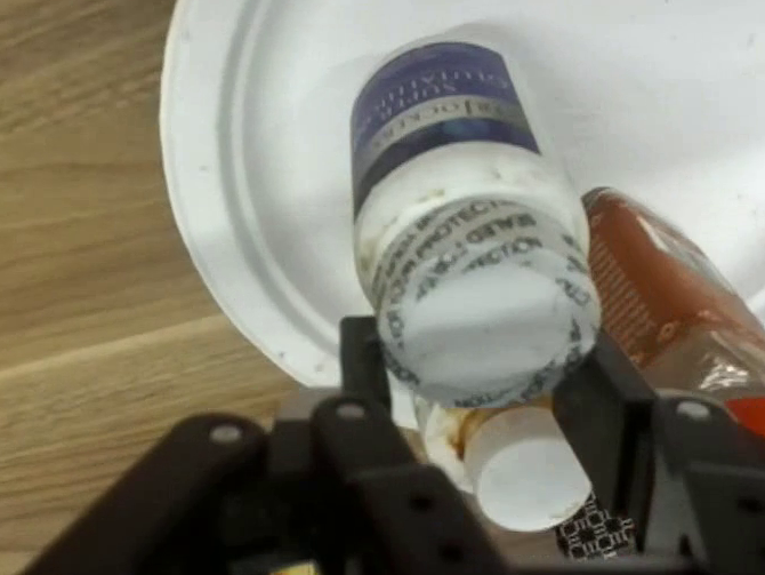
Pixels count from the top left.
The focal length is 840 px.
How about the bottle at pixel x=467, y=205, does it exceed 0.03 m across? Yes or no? Yes
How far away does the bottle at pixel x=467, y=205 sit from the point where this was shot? ~0.158 m
